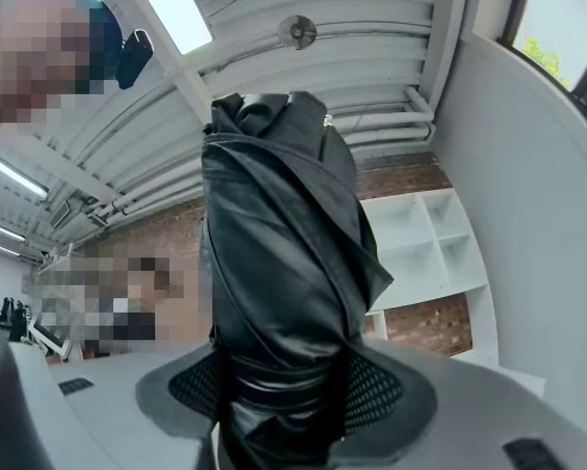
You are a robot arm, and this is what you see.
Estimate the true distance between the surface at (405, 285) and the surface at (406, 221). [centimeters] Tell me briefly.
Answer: Around 47.0 centimeters, point to point.
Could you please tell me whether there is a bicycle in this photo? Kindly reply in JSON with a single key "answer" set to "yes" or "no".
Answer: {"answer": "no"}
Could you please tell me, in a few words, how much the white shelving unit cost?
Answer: Sorry, the photo can't tell.
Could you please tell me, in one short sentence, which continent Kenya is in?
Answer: Kenya is in Africa.
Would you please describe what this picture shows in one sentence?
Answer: A bundle of shiny dark folded material stands upright between the parts of a gripper, in a room with white shelving, some brick wall and a white ceiling with pipes.
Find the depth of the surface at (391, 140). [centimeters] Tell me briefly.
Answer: Approximately 138.0 centimeters.
